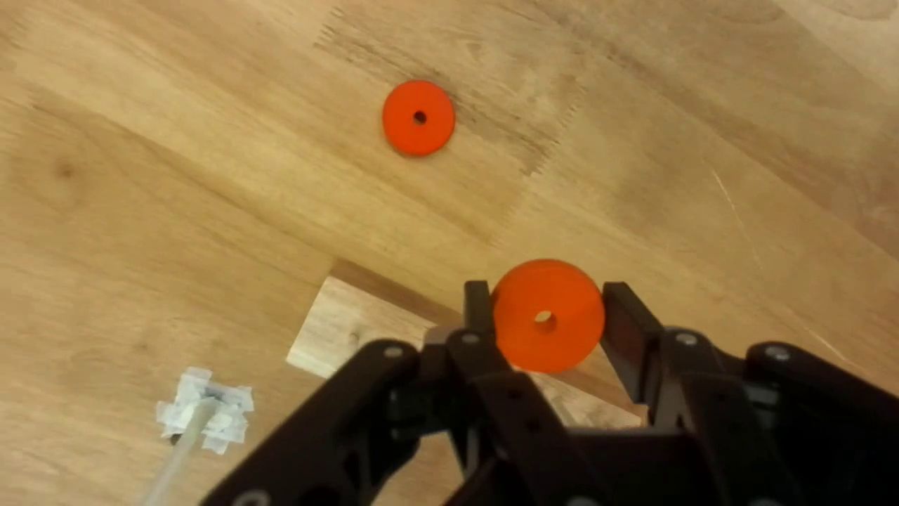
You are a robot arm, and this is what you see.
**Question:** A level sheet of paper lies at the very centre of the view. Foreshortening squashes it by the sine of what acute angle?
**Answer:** roughly 74°

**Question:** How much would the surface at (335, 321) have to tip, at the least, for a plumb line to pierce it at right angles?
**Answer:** roughly 5°

